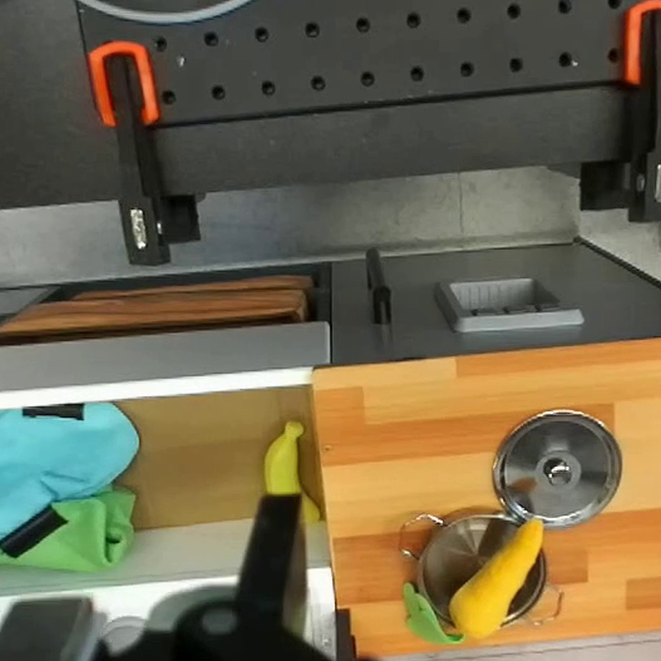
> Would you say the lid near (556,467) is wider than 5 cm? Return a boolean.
True
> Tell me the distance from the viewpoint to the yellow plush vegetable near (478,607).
About 66.1 cm.
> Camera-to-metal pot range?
About 69.4 cm.
